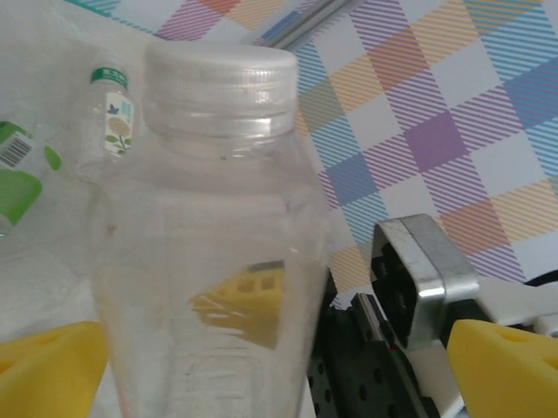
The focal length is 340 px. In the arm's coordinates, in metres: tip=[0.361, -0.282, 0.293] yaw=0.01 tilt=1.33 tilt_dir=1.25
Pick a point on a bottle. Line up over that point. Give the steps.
Bottle: pixel (105, 122)
Where the gripper would land: left of the image
Offset right in the image ≈ -0.018 m (as if seen from straight overhead; perspective puts the point's pixel right of the landing spot)
Offset up in the image ≈ 0.254 m
Image right, in the arm's axes = (cos(yaw), sin(yaw)) = (cos(0.01), sin(0.01)) = (1.000, 0.010)
Image up, in the arm's axes = (-sin(yaw), cos(yaw)) = (-0.010, 1.000)
Move = offset right · image right + offset up · image up = -0.018 · (1.000, 0.010) + 0.254 · (-0.010, 1.000) = (-0.021, 0.254) m
New position = tip + move = (0.361, -0.282) + (-0.021, 0.254) = (0.340, -0.028) m
Length of the move = √((-0.021)² + 0.254²) = 0.255 m
Lined up already (within 0.02 m)? 0.255 ≥ 0.02, so no
